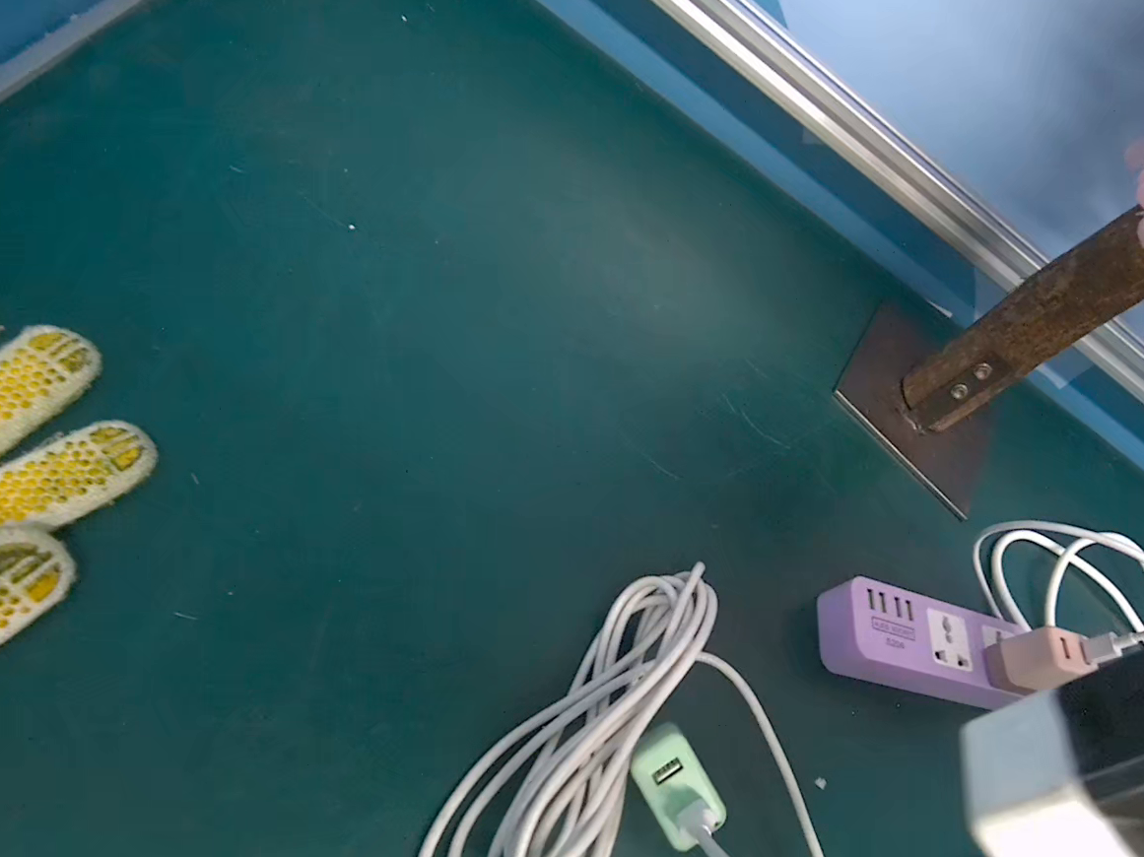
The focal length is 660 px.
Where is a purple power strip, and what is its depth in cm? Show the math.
Location: (902, 638)
Edges: (909, 690), (931, 599)
Apparent size = sqrt((931 - 909)^2 + (690 - 599)^2) = 94 px
Real size ≈ 5.4 cm
Depth = focal length * real size / apparent size = 660 * 5.4 / 94 = 37.9 cm
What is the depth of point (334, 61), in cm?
38.9
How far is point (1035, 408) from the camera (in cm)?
61.0
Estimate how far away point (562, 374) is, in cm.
37.9
